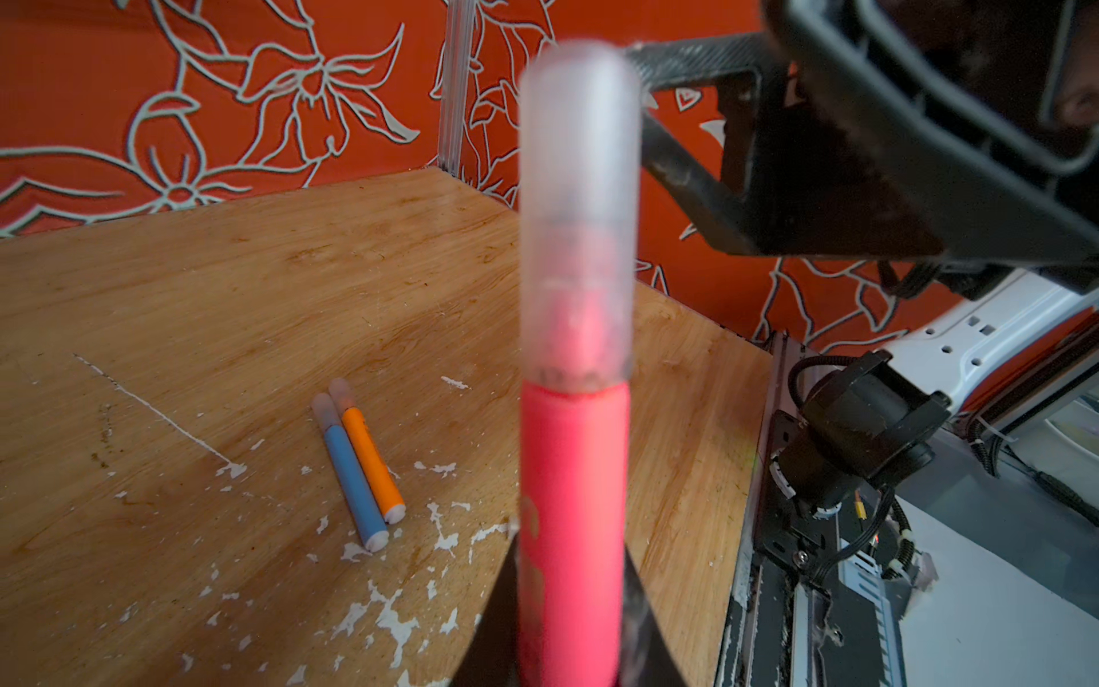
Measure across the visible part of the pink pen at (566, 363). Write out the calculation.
True span ≈ 1.4 cm
Endpoints: (522, 363), (630, 364)
Span in pixels = sqrt((630 - 522)^2 + (364 - 363)^2) = 108 px
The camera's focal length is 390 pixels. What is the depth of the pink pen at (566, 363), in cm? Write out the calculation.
Distance = focal length * true span / span in pixels = 390 * 1.4 / 108 = 5.1 cm
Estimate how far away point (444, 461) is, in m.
0.323
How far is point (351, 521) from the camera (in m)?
0.272
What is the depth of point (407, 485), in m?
0.300
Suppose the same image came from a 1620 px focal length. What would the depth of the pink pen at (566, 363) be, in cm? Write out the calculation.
Distance = focal length * true span / span in pixels = 1620 * 1.4 / 108 = 21.0 cm
